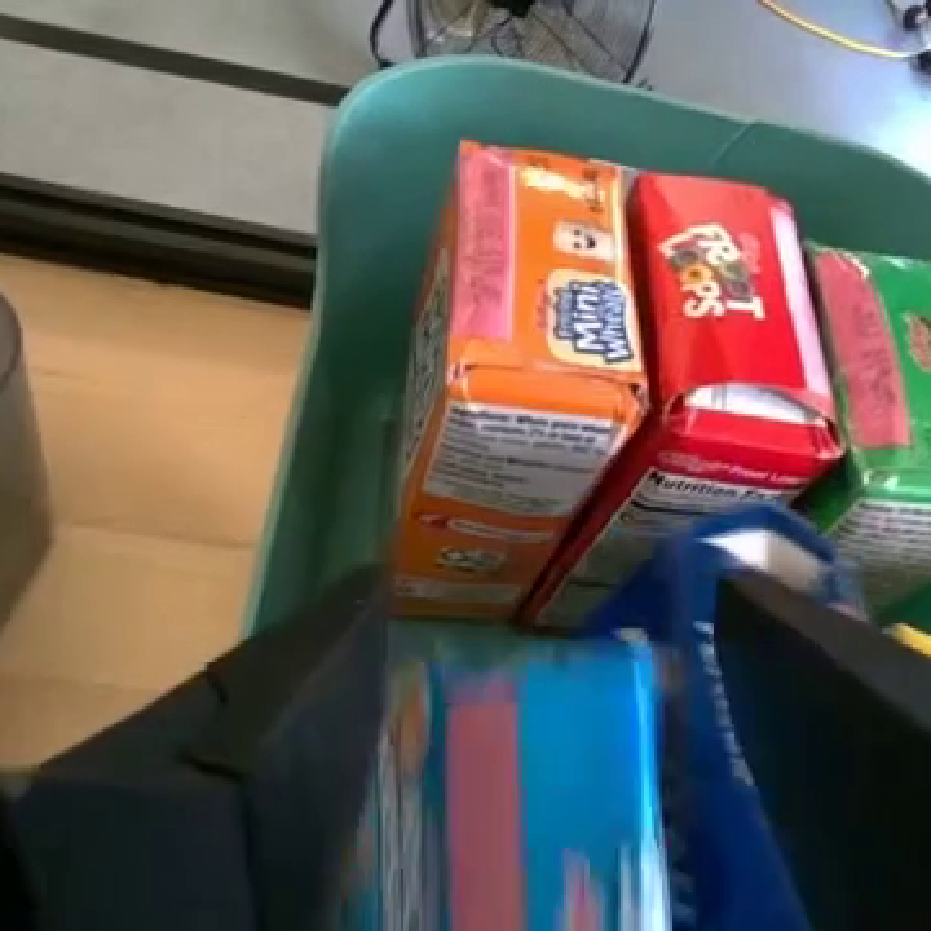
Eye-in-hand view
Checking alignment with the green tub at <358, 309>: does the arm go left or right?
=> left
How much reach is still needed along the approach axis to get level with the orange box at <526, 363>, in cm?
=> 6.0 cm
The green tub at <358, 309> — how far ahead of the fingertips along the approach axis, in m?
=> 0.142 m
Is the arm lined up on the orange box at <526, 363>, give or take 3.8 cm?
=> yes
